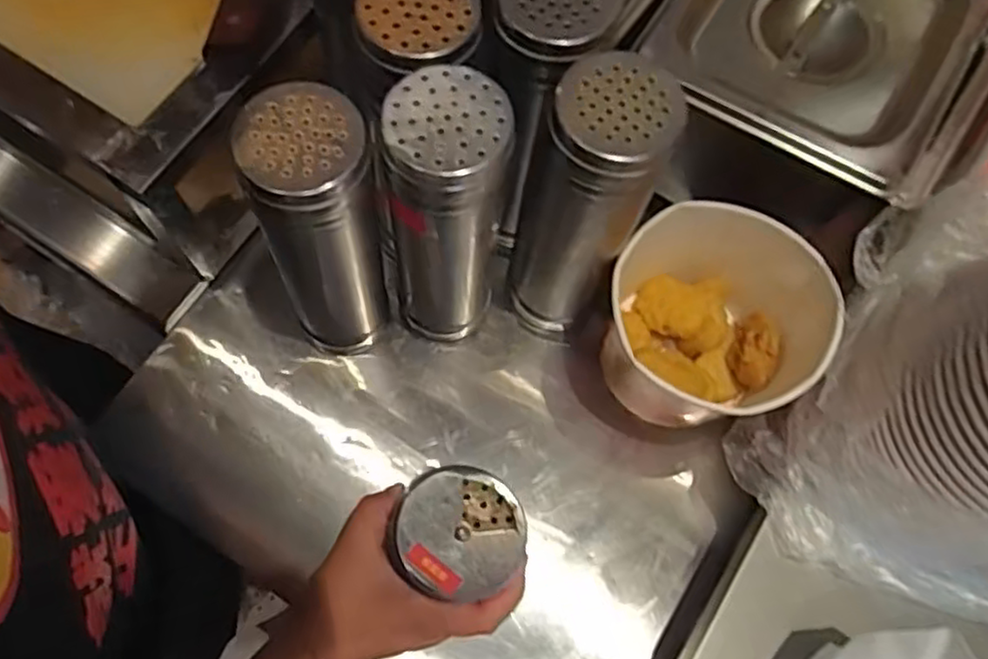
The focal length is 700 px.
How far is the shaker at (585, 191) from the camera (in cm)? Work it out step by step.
Endpoints: (648, 59), (523, 322)
True size ≈ 17.2 cm
Size in the image = √((648 - 523)² + (322 - 59)²) = 291 px
Depth = focal length · true size / size in the image = 700 · 17.2 / 291 = 41.4 cm
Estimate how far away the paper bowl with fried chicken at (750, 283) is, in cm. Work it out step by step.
Endpoints: (612, 313), (845, 313)
True size ≈ 14.9 cm
Size in the image = 845 - 612 = 233 px
Depth = focal length · true size / size in the image = 700 · 14.9 / 233 = 44.8 cm
